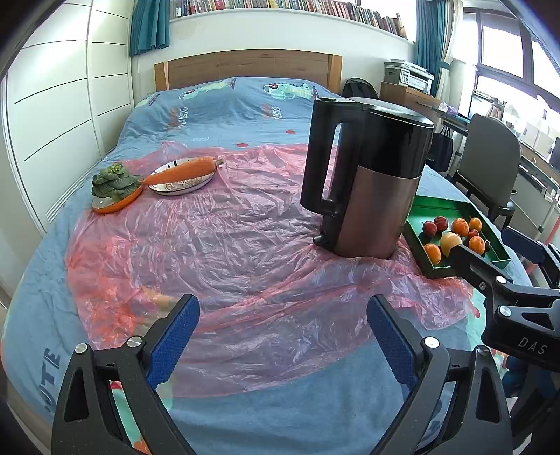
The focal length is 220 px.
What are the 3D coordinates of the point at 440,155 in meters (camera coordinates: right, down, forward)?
(1.350, -0.686, 1.348)

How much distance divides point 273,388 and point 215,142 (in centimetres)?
76.2

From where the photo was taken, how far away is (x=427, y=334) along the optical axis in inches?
8.78

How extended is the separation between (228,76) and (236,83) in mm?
466

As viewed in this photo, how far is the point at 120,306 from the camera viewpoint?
0.777 ft

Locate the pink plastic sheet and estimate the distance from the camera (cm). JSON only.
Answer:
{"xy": [228, 244], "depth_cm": 34.4}

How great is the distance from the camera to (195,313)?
0.356 feet

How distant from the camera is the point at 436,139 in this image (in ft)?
4.256

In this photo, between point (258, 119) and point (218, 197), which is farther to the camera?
point (258, 119)

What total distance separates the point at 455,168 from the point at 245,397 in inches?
86.72

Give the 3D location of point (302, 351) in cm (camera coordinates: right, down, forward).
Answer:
(2.4, 13.2, 22.1)

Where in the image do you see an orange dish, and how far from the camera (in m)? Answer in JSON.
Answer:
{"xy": [121, 203], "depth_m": 0.414}

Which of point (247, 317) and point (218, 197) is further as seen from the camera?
point (218, 197)

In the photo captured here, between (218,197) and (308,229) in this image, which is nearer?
(308,229)

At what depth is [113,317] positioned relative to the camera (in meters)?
0.221

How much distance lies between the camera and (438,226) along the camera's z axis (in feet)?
1.231

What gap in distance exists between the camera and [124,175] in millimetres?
445

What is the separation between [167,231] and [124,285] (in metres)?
0.133

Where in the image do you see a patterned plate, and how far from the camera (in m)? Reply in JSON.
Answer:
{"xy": [181, 187], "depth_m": 0.461}

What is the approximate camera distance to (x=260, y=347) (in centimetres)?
22.2

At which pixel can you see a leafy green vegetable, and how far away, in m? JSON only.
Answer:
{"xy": [114, 184], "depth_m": 0.411}
